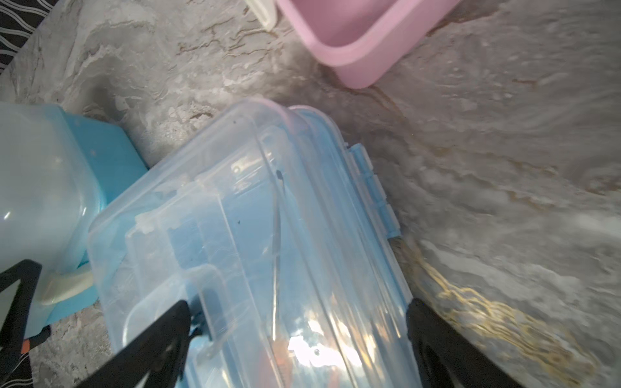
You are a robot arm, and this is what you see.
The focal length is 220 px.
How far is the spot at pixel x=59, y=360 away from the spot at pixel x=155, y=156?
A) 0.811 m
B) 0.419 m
B
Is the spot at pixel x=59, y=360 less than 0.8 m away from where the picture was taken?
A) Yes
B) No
A
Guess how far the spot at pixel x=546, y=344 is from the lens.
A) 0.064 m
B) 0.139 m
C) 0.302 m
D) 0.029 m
B
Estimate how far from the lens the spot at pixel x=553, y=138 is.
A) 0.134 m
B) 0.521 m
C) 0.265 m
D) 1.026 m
A
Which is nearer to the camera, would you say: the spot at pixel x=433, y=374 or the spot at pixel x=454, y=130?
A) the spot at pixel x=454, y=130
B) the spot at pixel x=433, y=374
B
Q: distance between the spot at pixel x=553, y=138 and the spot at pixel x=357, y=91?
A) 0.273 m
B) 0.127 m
B
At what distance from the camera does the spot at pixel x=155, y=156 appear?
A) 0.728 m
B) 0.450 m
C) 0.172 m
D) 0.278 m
D
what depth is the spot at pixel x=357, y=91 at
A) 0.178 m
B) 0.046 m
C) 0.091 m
A
